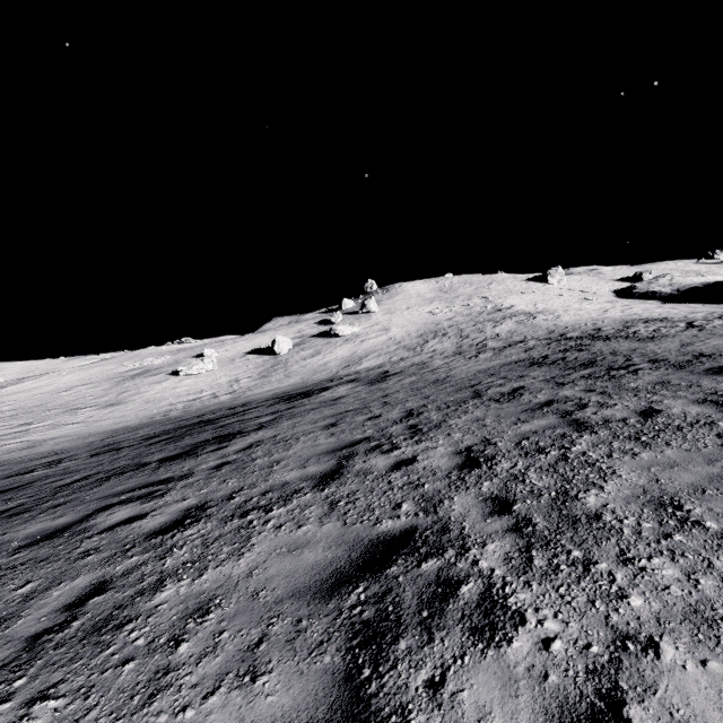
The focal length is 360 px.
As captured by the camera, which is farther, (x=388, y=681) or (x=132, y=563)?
(x=132, y=563)

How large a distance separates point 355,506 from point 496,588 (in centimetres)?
206

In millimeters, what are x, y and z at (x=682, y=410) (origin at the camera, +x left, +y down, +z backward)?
(-5063, 774, -5695)

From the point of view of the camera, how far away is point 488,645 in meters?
2.14

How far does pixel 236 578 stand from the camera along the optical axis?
330cm

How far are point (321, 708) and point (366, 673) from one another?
296 mm

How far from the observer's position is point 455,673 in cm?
200

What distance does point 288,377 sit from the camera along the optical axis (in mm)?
31391

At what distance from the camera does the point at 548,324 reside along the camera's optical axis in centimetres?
2991

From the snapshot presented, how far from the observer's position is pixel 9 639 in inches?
117

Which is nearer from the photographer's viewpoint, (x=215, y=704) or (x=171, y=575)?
(x=215, y=704)

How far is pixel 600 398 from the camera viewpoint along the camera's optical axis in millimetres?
7348

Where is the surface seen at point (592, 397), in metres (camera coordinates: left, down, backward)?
(-4.83, 0.74, -7.56)

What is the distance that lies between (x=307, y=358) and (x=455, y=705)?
118 ft

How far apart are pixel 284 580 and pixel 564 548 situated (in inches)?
92.5

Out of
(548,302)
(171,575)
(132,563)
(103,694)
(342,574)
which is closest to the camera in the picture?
(103,694)

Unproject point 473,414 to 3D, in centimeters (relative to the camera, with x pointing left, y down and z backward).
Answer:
(-249, 116, -802)

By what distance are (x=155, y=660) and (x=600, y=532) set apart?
3521 mm

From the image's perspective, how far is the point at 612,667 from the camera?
189 cm

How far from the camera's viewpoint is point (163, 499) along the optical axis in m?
5.97

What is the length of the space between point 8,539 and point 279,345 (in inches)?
1391

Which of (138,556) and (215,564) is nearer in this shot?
(215,564)

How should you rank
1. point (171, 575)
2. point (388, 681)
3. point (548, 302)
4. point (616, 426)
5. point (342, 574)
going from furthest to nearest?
point (548, 302)
point (616, 426)
point (171, 575)
point (342, 574)
point (388, 681)
